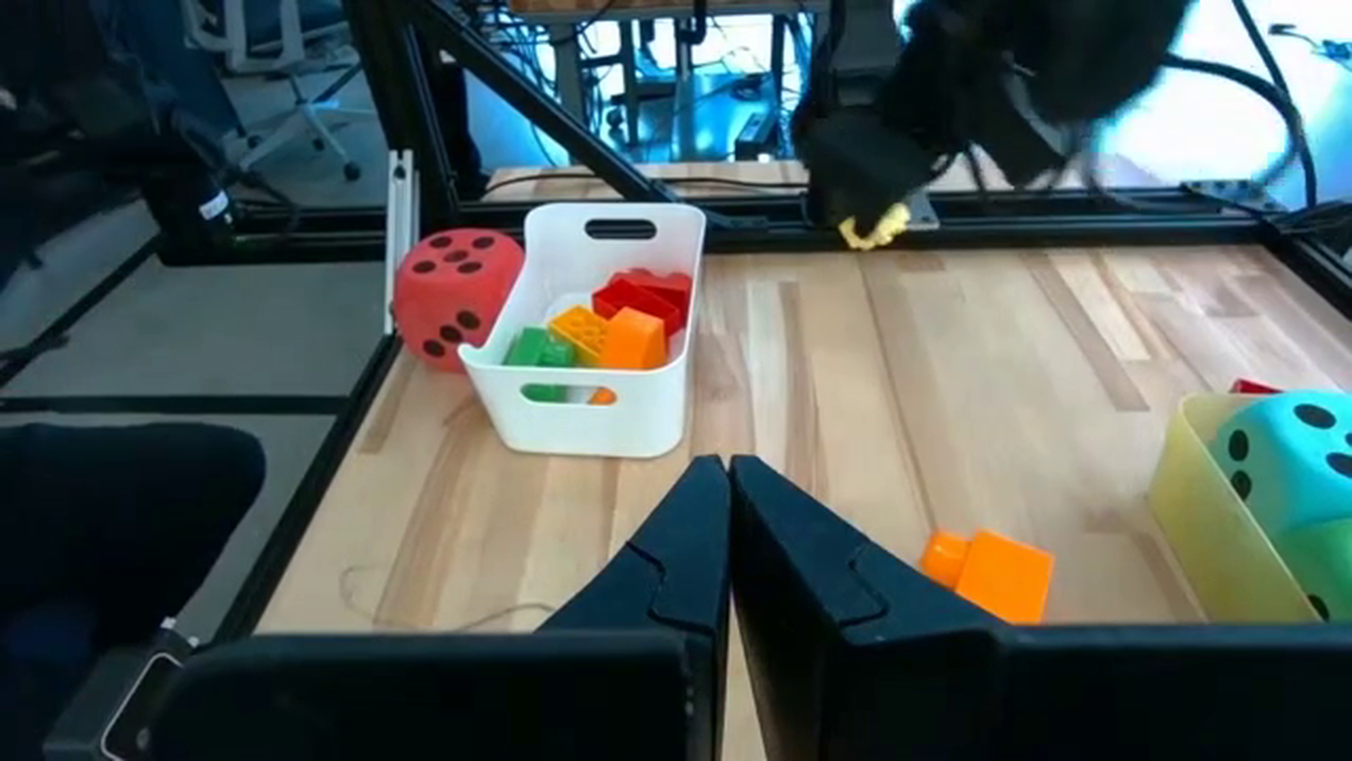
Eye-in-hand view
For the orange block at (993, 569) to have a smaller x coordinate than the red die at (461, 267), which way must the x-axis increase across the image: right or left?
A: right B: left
B
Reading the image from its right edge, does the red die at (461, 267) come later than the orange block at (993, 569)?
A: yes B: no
A
